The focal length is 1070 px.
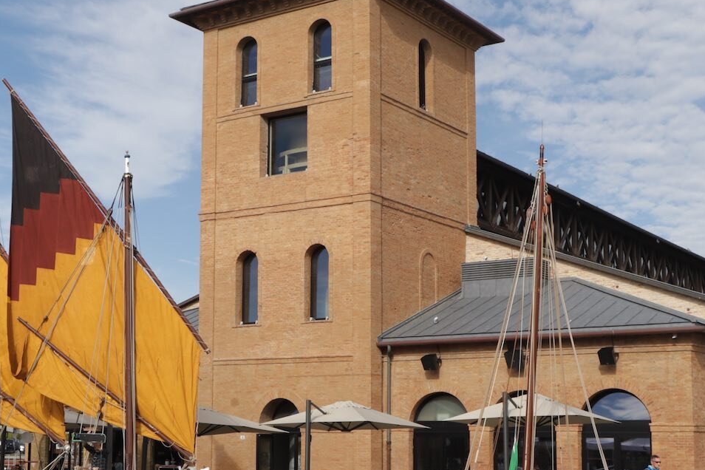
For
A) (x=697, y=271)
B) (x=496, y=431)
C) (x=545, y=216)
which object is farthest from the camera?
(x=697, y=271)

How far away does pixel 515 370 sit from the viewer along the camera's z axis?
27457mm

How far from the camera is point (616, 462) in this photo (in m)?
26.3

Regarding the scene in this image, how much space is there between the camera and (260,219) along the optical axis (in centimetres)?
3182

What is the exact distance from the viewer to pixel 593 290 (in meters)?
29.8

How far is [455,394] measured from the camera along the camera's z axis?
2884 cm

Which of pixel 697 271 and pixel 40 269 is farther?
pixel 697 271

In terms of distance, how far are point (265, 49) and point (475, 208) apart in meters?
8.47

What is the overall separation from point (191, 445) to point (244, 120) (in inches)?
438

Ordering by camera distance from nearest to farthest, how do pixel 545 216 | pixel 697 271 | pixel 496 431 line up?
pixel 545 216 < pixel 496 431 < pixel 697 271

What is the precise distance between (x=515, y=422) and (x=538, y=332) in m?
5.80

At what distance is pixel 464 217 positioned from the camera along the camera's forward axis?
3440 centimetres

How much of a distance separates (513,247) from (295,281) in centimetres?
695

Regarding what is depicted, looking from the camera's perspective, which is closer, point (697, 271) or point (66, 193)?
point (66, 193)

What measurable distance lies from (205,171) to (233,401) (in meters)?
7.22

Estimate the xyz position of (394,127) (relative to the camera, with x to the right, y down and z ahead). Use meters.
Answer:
(1.20, -3.12, 31.50)

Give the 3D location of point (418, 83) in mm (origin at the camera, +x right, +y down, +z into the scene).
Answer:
(2009, -4603, 33186)

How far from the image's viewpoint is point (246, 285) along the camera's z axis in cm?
3250

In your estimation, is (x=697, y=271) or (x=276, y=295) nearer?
(x=276, y=295)

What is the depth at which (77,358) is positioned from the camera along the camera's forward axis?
2756cm

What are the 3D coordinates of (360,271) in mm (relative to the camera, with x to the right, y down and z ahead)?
(211, 1024, 29932)

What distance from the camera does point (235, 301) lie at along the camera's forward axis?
32.0 m

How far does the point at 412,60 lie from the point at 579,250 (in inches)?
451
